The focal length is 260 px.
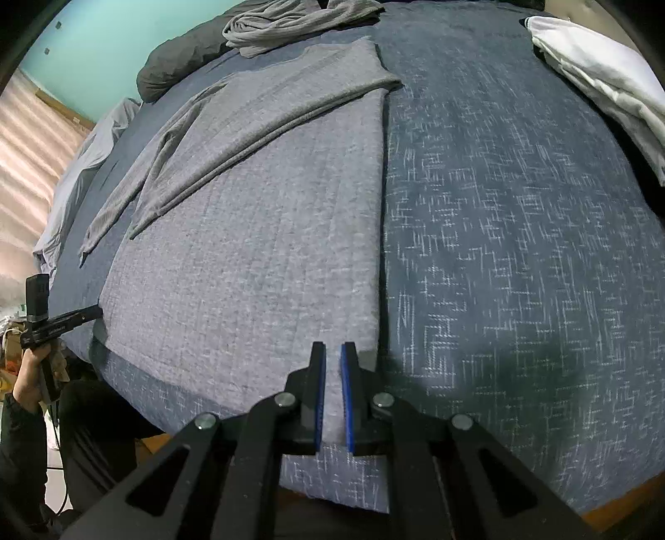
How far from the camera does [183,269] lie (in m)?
0.254

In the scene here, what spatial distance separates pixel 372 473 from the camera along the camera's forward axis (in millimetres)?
130

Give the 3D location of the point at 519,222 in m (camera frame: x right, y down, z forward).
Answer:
(0.136, -0.045, 0.148)

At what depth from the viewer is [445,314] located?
0.487 feet

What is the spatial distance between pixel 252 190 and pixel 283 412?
24.4 cm

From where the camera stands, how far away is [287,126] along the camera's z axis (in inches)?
10.61

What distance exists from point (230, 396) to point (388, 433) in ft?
0.510

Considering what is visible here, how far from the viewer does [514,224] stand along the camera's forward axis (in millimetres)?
149

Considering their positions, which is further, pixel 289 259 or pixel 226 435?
pixel 289 259

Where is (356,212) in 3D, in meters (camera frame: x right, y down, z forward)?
(0.018, -0.057, 0.199)

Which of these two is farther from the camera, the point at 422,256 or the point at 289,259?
the point at 289,259

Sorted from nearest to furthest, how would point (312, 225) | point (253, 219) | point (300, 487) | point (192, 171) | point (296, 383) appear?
point (296, 383)
point (300, 487)
point (312, 225)
point (253, 219)
point (192, 171)

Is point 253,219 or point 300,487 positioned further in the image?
point 253,219

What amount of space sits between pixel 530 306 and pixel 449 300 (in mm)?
57

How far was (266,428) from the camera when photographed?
0.065 metres

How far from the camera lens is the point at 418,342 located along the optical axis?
0.489 ft

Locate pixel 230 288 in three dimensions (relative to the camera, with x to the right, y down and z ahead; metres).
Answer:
(-0.093, 0.004, 0.217)

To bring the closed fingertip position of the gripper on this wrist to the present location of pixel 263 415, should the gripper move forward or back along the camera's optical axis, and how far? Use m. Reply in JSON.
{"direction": "back", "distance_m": 0.058}

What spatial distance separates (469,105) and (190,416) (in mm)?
433

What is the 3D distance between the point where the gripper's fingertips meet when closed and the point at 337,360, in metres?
0.031

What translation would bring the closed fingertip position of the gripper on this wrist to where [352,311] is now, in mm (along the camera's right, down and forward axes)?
(11, -18, 38)

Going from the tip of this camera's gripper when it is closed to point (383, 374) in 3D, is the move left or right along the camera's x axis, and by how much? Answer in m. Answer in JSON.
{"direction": "right", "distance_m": 0.030}

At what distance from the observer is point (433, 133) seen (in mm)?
208

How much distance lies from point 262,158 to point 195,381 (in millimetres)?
256

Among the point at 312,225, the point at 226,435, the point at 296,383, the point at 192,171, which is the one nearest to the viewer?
the point at 226,435

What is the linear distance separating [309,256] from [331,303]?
4.5 cm

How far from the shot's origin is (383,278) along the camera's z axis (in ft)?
0.568
